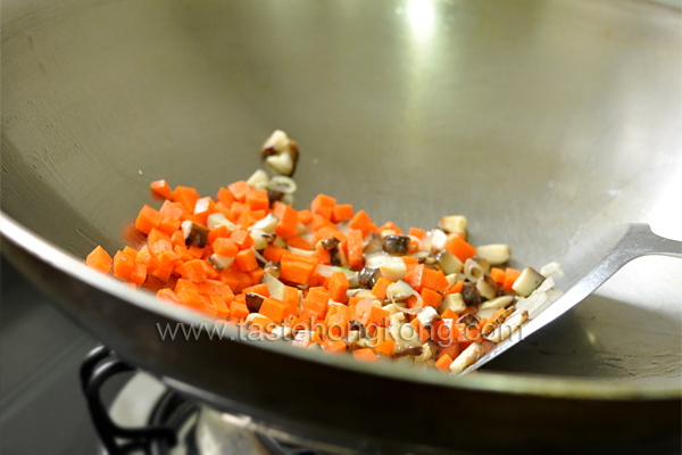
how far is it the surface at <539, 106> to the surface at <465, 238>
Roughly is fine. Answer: 66 mm
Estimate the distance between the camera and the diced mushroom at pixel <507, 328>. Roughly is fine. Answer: 273 mm
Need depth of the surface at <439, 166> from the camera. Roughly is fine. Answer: 337 mm
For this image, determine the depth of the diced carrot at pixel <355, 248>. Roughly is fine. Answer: 315 mm
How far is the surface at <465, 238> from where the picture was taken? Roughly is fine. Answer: 330 mm
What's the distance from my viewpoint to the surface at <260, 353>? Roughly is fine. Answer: 180 mm
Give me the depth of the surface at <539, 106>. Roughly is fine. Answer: 329 mm
